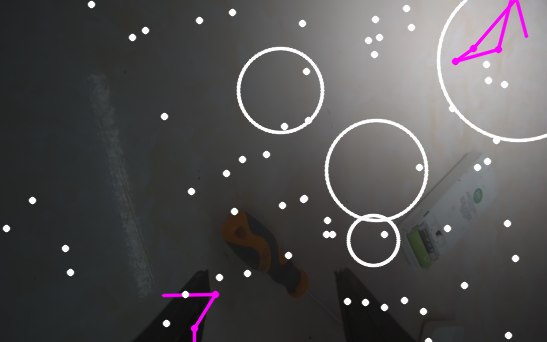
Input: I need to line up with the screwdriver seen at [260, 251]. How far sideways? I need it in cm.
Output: 0.6 centimetres left.
